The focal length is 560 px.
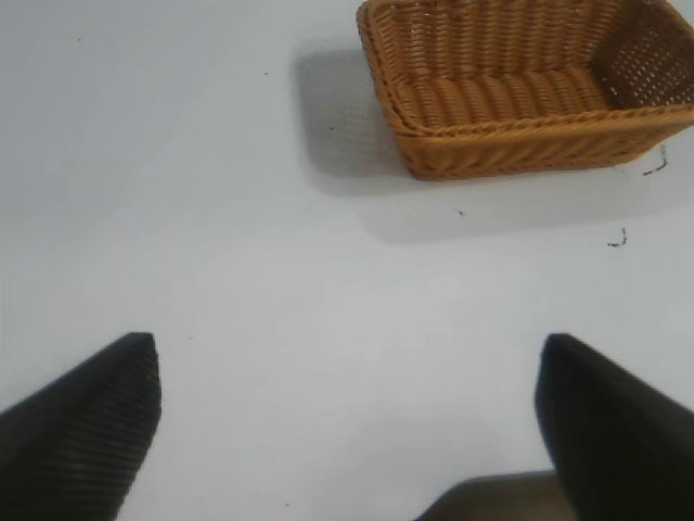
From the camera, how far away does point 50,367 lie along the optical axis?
34.7cm

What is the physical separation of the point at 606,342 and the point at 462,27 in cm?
28.4

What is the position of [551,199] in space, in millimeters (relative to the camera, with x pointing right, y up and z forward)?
(152, 36, 433)

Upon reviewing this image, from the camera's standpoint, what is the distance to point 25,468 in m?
0.076

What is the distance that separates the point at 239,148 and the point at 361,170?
103 millimetres

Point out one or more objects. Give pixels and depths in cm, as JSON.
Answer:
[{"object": "basket", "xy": [510, 142], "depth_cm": 37.8}]

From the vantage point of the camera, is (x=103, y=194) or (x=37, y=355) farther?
(x=103, y=194)

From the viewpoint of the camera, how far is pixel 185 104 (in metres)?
0.486

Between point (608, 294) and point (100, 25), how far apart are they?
1.667 feet

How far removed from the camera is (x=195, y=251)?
39.8 centimetres

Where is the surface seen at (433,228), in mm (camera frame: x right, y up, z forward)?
(59, 13, 413)

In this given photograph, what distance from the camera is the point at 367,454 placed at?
1.045 ft

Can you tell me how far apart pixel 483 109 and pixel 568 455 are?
41.3 cm

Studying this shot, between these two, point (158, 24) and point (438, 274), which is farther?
point (158, 24)

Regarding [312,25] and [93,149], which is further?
[312,25]

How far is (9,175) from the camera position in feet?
1.427

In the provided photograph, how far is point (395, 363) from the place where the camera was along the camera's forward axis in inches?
13.83

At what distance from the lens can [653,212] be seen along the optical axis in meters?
0.429
